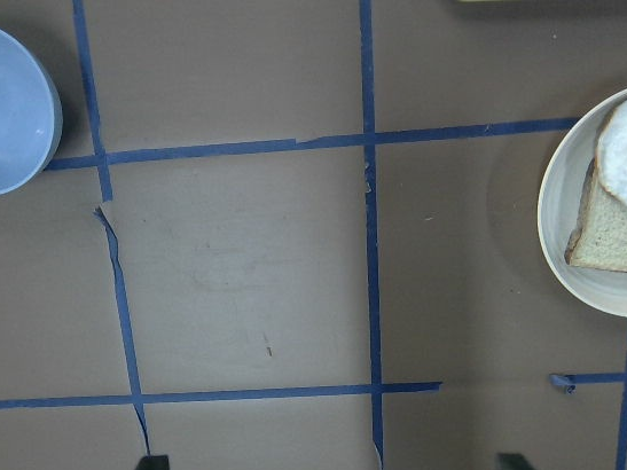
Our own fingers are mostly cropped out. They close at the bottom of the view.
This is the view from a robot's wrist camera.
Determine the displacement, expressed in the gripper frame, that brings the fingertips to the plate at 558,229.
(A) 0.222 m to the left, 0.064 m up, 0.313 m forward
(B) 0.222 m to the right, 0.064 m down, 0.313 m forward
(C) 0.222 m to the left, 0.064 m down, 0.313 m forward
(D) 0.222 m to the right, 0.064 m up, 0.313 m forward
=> (D) 0.222 m to the right, 0.064 m up, 0.313 m forward
